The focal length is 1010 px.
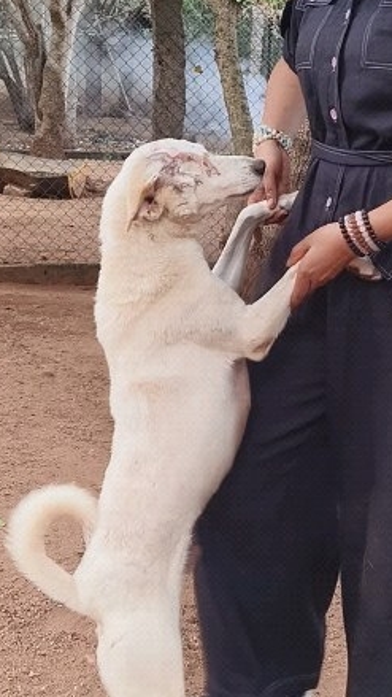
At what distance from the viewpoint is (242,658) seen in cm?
262

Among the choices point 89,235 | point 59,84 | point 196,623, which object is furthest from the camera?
point 59,84

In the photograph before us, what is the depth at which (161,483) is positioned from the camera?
89.6 inches

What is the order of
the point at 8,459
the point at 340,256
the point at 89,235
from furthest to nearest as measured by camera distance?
1. the point at 89,235
2. the point at 8,459
3. the point at 340,256

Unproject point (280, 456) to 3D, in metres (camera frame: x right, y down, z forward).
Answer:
(0.20, 0.26, 2.44)

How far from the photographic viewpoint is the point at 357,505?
2.33 m

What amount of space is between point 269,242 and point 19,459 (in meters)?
1.47

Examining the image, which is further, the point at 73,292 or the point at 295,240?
the point at 73,292

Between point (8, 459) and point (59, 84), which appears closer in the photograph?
point (8, 459)

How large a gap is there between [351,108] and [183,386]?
2.41 ft

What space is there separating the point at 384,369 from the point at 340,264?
0.26 meters

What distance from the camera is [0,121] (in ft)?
54.1

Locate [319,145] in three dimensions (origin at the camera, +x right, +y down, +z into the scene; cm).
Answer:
(28, -46, 226)

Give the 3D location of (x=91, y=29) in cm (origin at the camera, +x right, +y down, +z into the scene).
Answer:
(-166, -502, 1566)

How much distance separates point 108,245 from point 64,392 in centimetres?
256

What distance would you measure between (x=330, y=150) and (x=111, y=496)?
91cm

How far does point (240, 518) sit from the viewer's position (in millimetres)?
2490

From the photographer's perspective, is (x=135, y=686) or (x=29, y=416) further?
(x=29, y=416)

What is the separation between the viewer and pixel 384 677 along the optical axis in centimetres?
230

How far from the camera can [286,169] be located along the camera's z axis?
8.66ft

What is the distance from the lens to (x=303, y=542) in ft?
8.29

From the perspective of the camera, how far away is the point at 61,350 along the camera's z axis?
5481 mm

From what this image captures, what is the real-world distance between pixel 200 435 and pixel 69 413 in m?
2.46
